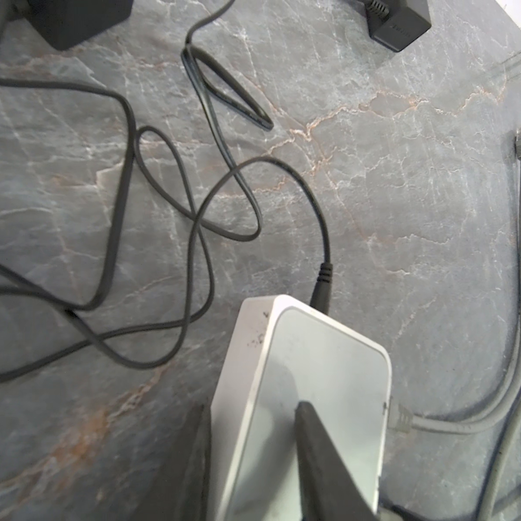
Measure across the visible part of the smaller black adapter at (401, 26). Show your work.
Actual size ≈ 4.1 cm
Edge pixels: (367, 26), (431, 26)
Size in the image = 431 − 367 = 64 px
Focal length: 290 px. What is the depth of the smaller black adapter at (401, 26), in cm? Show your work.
Distance from the camera = focal length × actual size / size in the image = 290 × 4.1 / 64 = 18.6 cm
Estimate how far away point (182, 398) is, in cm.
10.1
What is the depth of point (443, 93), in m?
0.254
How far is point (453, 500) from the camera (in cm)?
17.7
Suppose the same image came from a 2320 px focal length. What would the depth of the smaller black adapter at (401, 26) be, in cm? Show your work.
Distance from the camera = focal length × actual size / size in the image = 2320 × 4.1 / 64 = 148.6 cm
